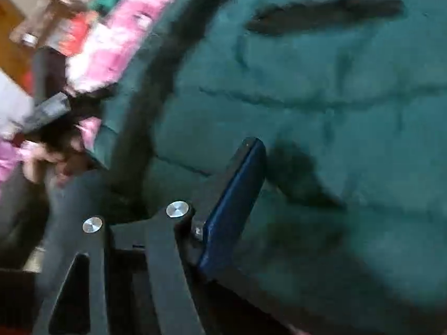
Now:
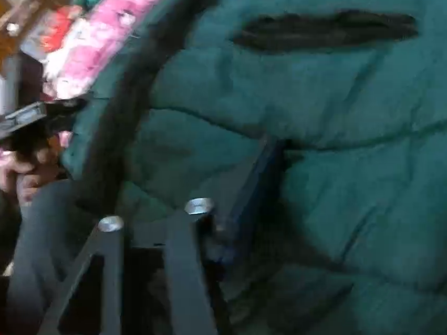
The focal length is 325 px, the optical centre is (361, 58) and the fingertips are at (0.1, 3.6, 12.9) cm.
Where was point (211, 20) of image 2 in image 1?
[226, 12]
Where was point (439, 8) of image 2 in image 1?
out of view
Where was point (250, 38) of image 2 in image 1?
[262, 26]
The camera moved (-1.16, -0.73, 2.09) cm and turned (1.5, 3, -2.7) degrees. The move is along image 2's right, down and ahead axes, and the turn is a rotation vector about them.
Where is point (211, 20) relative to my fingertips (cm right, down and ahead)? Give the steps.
Same point in image 1: (226, 12)
Lens distortion: too large to triangulate
Estimated depth: about 21.1 cm
Right of the camera: about -10.6 cm
Down from the camera: about -2.7 cm
Offset = (right, down, depth) - fingertips = (-10.6, -2.7, 21.1) - (0.1, 3.6, 12.9) = (-10.7, -6.3, 8.2) cm
Would closing now pinch that exact spot? no
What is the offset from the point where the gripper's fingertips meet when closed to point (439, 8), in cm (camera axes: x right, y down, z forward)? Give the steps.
Same point in image 1: out of view, so can't triangulate
Estimated depth: about 13.1 cm
Right of the camera: about 3.3 cm
Down from the camera: about -2.1 cm
Offset = (right, down, depth) - fingertips = (3.3, -2.1, 13.1) - (0.1, 3.6, 12.9) = (3.2, -5.7, 0.2) cm
Would closing now pinch that exact spot? no
